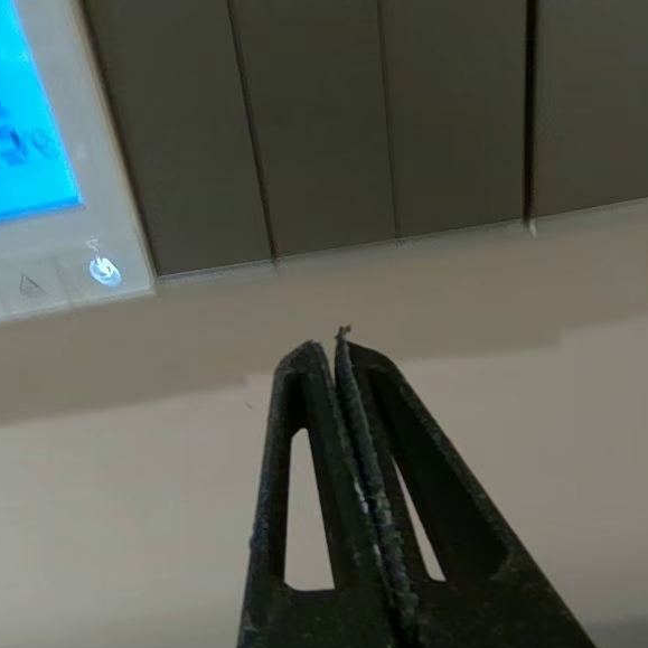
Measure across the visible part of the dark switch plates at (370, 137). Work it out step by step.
Real size ≈ 8.1 cm
Edge pixels: (121, 137), (522, 137)
Size in pixels = 522 − 121 = 401 px
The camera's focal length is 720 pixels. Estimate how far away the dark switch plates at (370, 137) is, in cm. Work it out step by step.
Depth = focal length × real size ÷ size in pixels = 720 × 8.1 ÷ 401 = 14.5 cm
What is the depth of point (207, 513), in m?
0.233
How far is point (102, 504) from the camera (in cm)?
22.9
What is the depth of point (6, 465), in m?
0.218
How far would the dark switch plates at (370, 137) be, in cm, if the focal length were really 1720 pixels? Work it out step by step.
Depth = focal length × real size ÷ size in pixels = 1720 × 8.1 ÷ 401 = 34.7 cm
